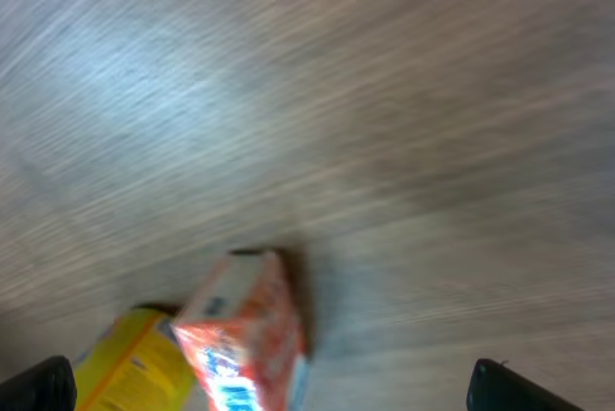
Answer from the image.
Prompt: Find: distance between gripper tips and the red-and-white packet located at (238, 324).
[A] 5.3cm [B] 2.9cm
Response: [A] 5.3cm

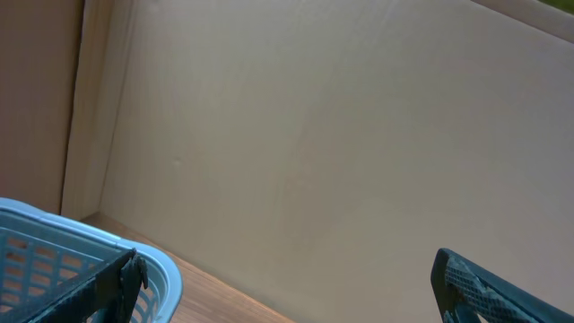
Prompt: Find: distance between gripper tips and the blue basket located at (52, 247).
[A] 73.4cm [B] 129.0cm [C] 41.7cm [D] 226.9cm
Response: [C] 41.7cm

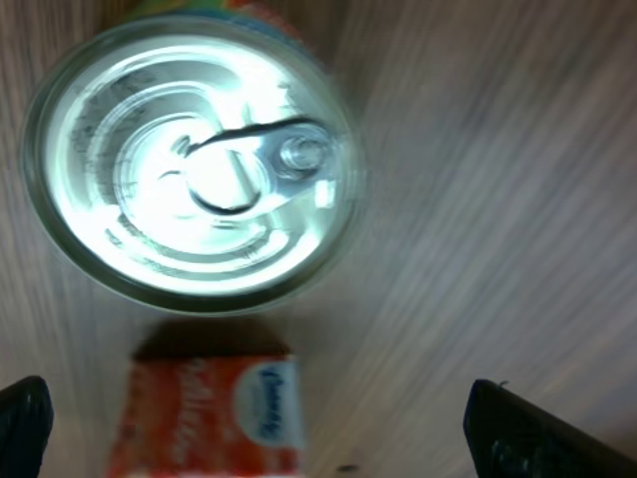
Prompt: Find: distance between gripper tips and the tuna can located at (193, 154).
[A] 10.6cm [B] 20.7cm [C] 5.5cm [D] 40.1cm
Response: [C] 5.5cm

